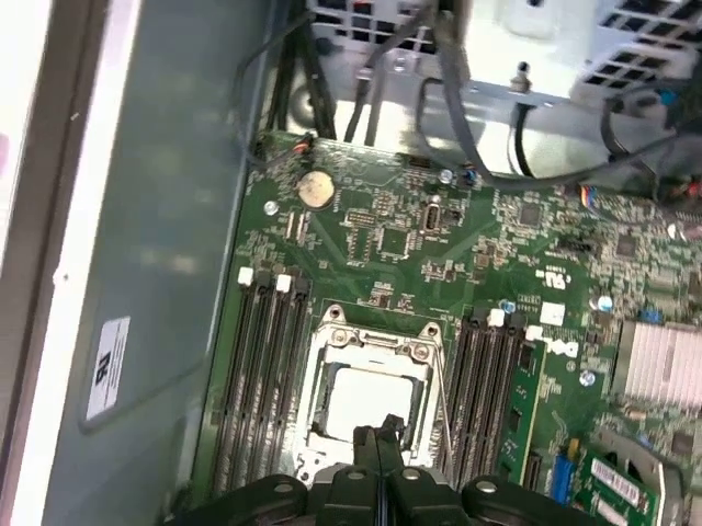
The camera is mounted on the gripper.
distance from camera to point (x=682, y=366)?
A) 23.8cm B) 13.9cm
A)
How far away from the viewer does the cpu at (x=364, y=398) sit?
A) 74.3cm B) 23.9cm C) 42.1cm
B)
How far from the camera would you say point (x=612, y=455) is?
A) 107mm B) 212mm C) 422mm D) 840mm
B)
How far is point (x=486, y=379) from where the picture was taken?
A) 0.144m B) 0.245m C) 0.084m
B)
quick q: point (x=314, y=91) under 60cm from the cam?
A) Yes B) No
A)
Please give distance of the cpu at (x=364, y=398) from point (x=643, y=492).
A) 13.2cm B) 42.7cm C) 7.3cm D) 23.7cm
A)
